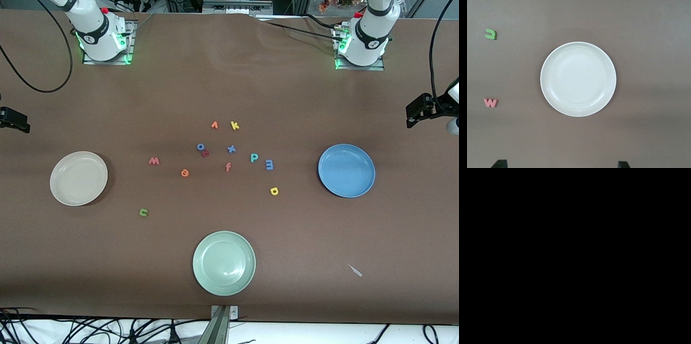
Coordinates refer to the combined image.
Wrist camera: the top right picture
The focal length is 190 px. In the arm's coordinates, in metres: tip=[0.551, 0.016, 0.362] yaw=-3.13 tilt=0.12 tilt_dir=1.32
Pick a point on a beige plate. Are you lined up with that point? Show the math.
Beige plate: at (578, 79)
Going straight down, the gripper lands at: (575, 88)
Gap right in the image ≈ 0.006 m
Gap up in the image ≈ 0.025 m
Image right, in the arm's axes = (cos(yaw), sin(yaw)) = (cos(-3.13), sin(-3.13)) = (-1.000, -0.012)
Image up, in the arm's axes = (-sin(yaw), cos(yaw)) = (0.012, -1.000)
Move = gap right × image right + gap up × image up = 0.006 × (-1.000, -0.012) + 0.025 × (0.012, -1.000) = (-0.006, -0.025) m
New position = tip + move = (0.551, 0.016) + (-0.006, -0.025) = (0.545, -0.009) m
Distance to move = √((-0.006)² + (-0.025)²) = 0.026 m
Lined up (within 0.02 m)? 0.026 ≥ 0.02, so no
